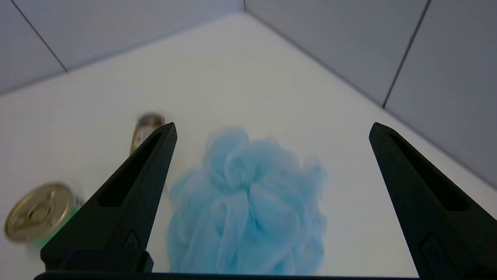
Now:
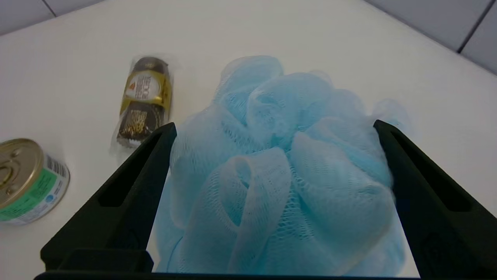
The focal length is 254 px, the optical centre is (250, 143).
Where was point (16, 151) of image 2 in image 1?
[51, 193]
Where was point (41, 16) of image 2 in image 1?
[55, 71]
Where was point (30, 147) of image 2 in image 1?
[62, 190]
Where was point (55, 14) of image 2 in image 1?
[67, 70]
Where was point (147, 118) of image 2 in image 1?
hidden
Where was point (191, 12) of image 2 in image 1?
[183, 70]
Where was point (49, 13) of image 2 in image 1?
[62, 69]
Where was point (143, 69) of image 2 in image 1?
[146, 124]
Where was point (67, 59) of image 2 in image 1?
[80, 111]
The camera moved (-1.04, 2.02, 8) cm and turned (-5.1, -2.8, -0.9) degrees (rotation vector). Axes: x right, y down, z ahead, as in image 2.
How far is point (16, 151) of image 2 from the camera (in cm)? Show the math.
Match in image 1: (51, 193)
Lens distortion: small
Corrected for the turn = (51, 193) rotated by (5.1, 2.8, 0.9) degrees = (72, 166)
Shift in x = 72 - 16 = 56 px
Pixels from centre = 72 - 250 = -178 px
Depth = (focal length * move right - pixels from centre * move ahead) / shift = (254 * (-1.04) - (-178) * 8) / 56 = (-264.16 - (-1424)) / 56 = 1159.84 / 56 = 20.7 cm
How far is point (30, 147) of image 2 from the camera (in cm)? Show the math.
Match in image 1: (62, 190)
Lens distortion: small
Corrected for the turn = (62, 190) rotated by (5.1, 2.8, 0.9) degrees = (82, 163)
Shift in x = 82 - 30 = 52 px
Pixels from centre = 82 - 250 = -168 px
Depth = (focal length * move right - pixels from centre * move ahead) / shift = (254 * (-1.04) - (-168) * 8) / 52 = (-264.16 - (-1344)) / 52 = 1079.84 / 52 = 20.8 cm
